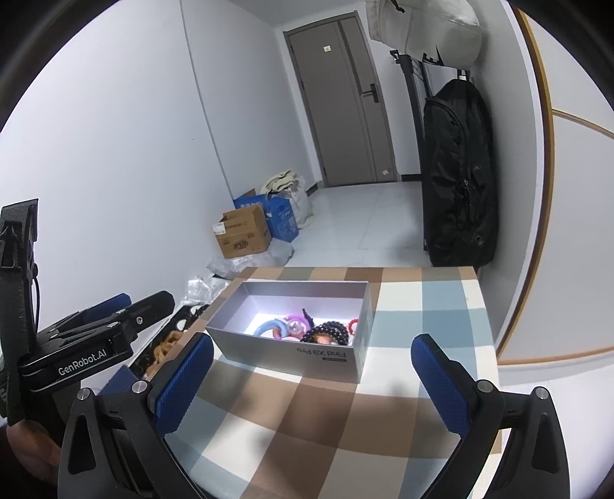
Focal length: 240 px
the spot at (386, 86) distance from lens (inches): 69.0
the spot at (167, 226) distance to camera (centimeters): 100.0
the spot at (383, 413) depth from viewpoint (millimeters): 183
